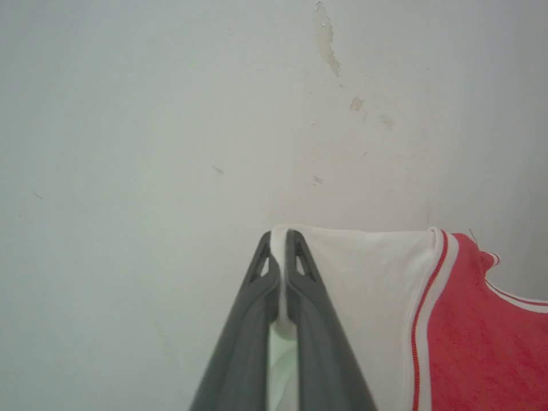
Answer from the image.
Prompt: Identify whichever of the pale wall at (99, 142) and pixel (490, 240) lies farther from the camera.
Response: Pixel (490, 240), by depth.

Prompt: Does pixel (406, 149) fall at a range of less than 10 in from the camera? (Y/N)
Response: N

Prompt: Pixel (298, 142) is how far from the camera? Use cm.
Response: Looks like 32.9 cm.

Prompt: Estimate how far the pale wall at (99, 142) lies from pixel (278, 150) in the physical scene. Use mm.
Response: About 187 mm.

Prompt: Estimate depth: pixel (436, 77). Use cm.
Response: I'd estimate 33.0 cm.

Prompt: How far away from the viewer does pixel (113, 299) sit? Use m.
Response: I'd estimate 0.357 m.

